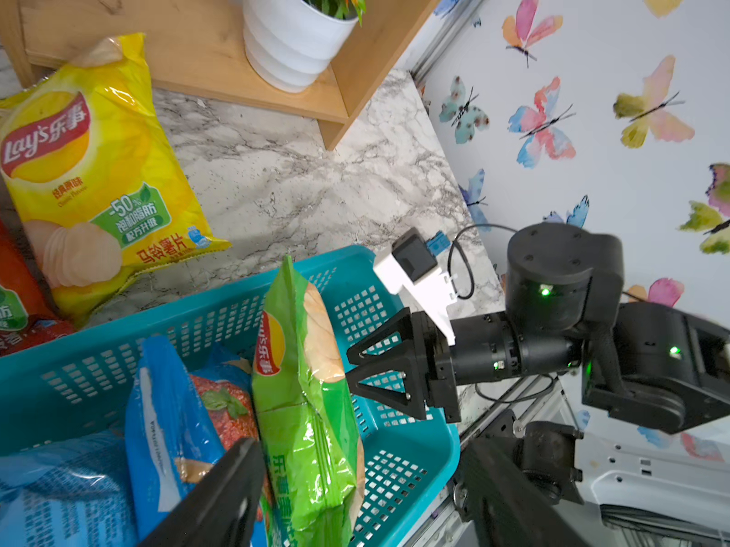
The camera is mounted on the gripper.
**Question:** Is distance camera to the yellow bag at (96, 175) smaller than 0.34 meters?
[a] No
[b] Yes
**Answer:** b

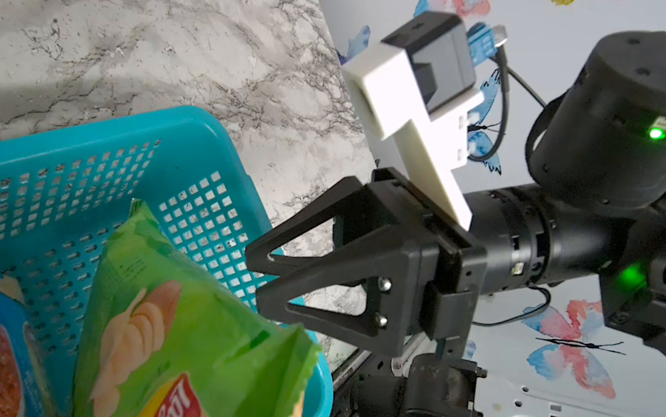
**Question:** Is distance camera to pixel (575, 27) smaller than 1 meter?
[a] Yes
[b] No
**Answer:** a

